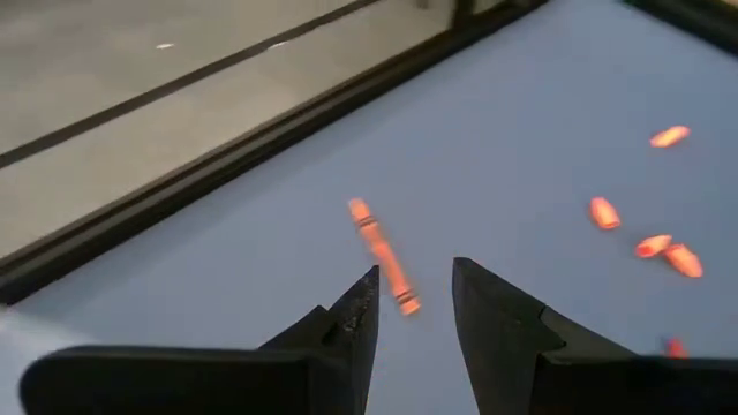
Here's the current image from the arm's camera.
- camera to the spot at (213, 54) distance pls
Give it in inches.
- The spot at (213, 54) sits about 55.4 inches away.
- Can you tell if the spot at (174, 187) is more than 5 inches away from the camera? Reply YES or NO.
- YES
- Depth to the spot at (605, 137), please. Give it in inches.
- Its depth is about 13.1 inches.
